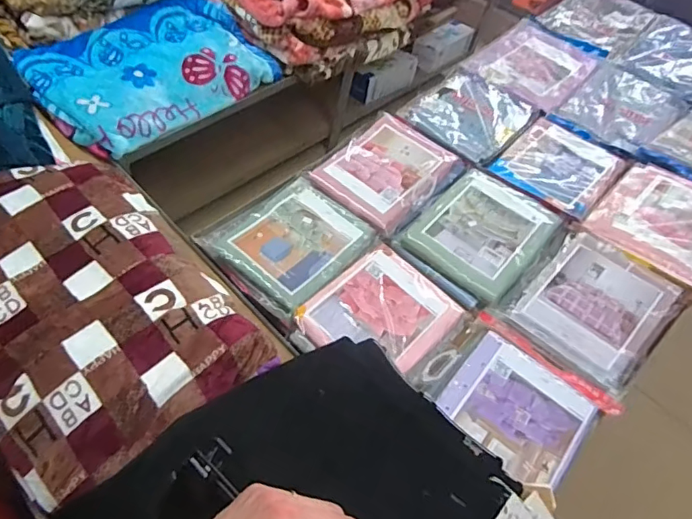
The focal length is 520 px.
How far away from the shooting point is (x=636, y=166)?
1.625 m

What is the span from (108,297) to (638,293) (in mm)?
1179

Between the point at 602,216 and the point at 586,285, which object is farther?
the point at 602,216

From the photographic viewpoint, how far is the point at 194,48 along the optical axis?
1586 mm

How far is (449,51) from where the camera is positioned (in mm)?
2436

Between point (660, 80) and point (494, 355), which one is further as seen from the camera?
point (660, 80)

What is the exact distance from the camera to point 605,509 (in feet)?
5.290

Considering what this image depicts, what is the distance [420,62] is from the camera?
2339 mm

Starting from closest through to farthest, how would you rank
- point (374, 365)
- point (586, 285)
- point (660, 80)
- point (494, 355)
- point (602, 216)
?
point (374, 365), point (494, 355), point (586, 285), point (602, 216), point (660, 80)

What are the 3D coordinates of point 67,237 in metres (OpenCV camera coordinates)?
(-0.605, -0.047, 1.039)

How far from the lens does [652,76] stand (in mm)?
1919

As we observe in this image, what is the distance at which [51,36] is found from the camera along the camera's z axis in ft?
4.788

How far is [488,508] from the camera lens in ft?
3.010

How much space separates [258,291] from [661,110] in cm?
143.4

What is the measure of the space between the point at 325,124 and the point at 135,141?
0.828 metres

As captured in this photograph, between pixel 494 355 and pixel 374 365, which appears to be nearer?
pixel 374 365

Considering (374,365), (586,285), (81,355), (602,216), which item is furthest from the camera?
(602,216)

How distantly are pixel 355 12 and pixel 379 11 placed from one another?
0.107 metres

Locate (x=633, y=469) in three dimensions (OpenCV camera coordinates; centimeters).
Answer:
(79.6, 60.0, 161.4)

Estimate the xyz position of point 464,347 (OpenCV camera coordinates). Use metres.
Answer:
(0.251, 0.195, 1.193)

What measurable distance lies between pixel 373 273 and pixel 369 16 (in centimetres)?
95.4

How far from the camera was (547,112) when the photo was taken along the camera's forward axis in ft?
5.614

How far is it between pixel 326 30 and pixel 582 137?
2.711 ft
